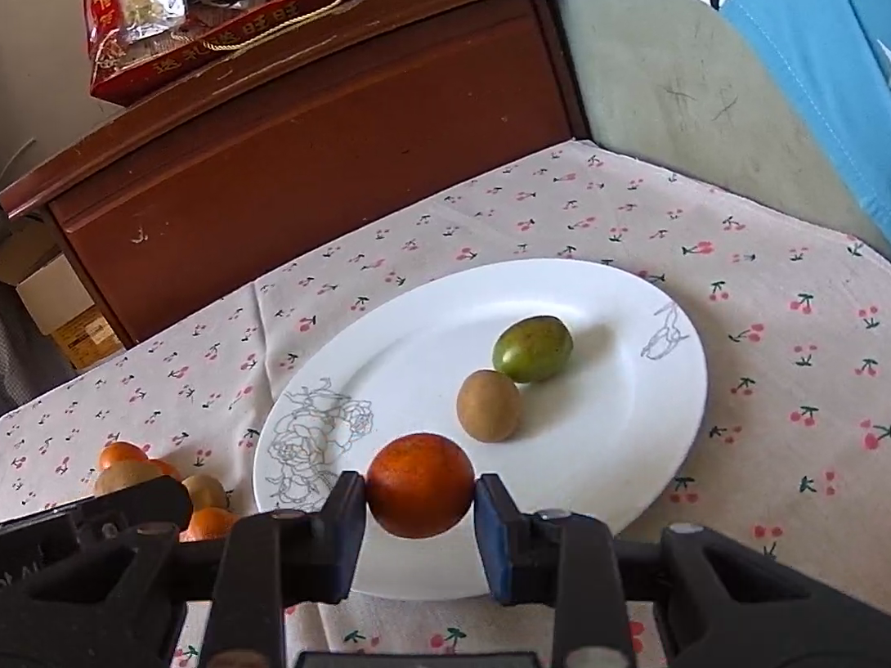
the green fruit located at [535, 349] aperture needed ... 35 millimeters
farther from camera (the orange located at [422, 478] vs the white plate located at [608, 430]) ... the white plate
